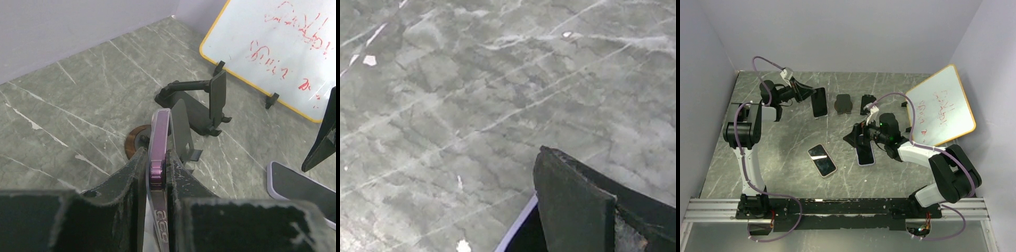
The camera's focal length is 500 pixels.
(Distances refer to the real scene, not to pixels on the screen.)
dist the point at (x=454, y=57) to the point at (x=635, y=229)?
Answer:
around 17.8 centimeters
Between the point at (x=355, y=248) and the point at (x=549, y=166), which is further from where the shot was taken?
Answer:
the point at (x=355, y=248)
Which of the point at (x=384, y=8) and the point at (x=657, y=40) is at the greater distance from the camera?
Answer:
the point at (x=384, y=8)
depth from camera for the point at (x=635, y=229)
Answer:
around 9.0 centimeters
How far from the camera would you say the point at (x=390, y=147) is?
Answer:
around 24.9 centimeters
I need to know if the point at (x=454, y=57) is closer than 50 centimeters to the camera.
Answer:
yep
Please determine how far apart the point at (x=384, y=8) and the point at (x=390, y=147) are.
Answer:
around 8.1 centimeters
